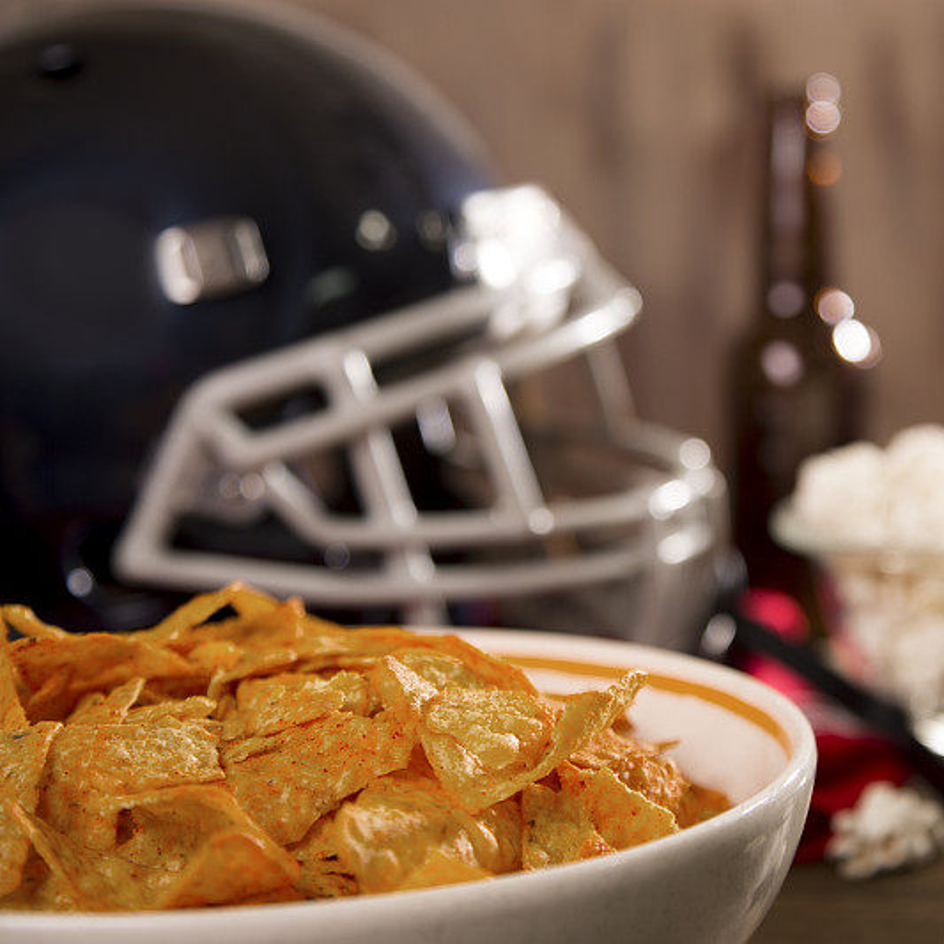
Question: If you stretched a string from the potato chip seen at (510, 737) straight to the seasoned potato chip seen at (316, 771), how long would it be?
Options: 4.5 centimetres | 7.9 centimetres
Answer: 4.5 centimetres

